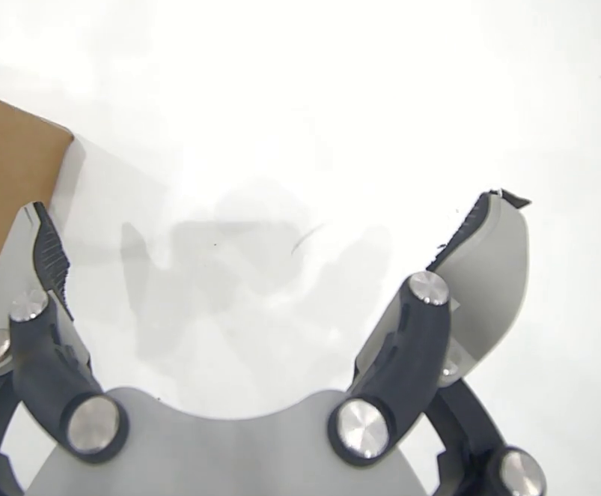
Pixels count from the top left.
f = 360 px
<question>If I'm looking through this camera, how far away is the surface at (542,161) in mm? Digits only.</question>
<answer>214</answer>
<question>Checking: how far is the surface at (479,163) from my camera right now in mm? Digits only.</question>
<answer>209</answer>
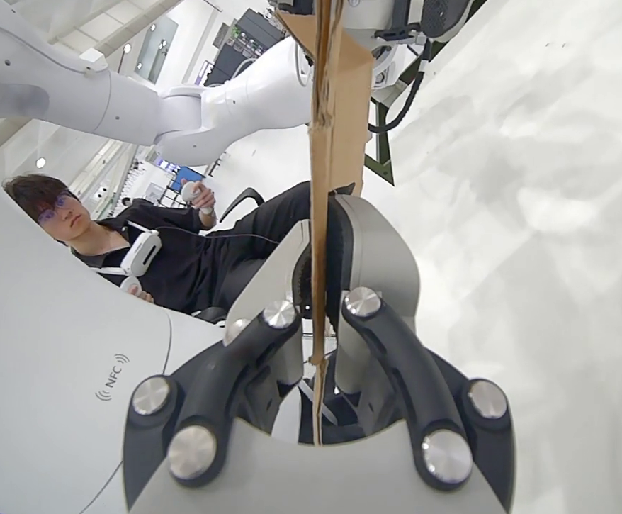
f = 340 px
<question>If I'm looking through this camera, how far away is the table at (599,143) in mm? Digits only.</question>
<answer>238</answer>
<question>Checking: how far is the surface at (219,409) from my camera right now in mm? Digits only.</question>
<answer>68</answer>
